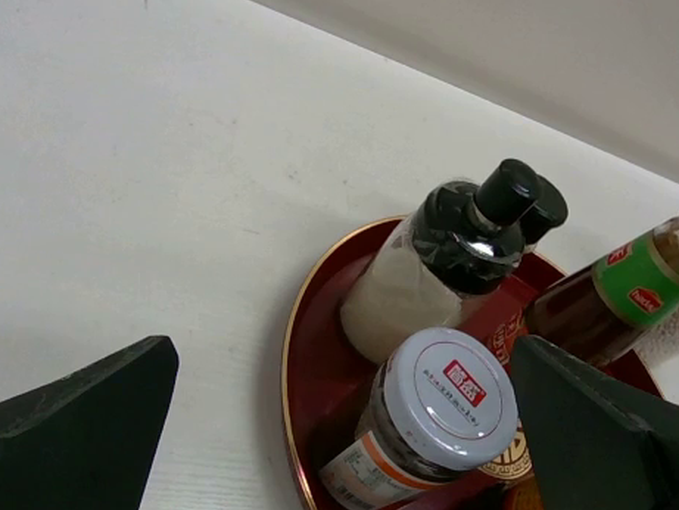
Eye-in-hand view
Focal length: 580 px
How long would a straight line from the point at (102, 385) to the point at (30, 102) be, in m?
0.313
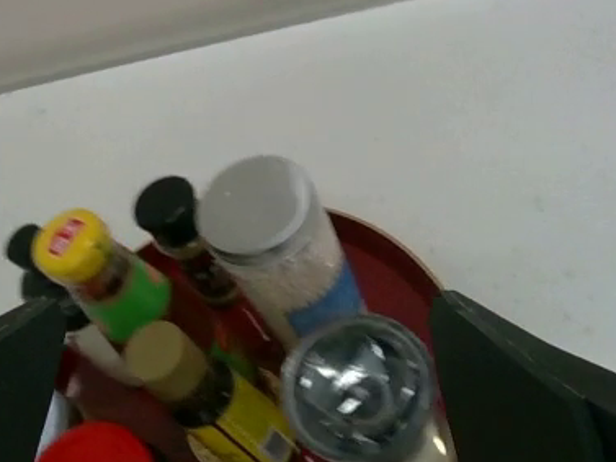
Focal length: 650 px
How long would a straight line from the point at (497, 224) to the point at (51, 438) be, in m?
0.305
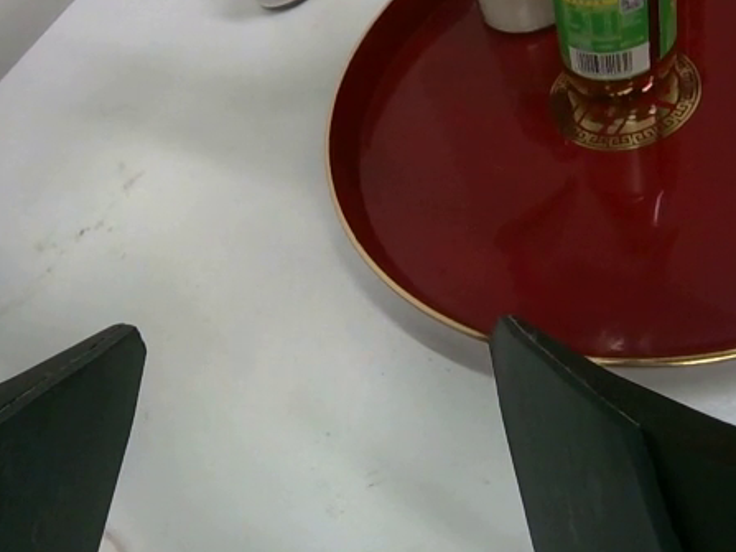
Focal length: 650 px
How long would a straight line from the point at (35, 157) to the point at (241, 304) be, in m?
0.284
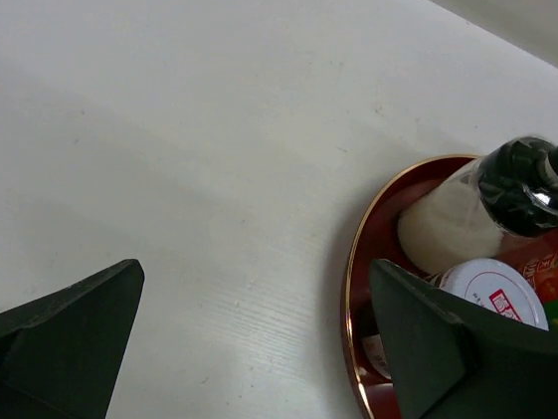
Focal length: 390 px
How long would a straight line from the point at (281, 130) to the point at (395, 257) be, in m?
0.139
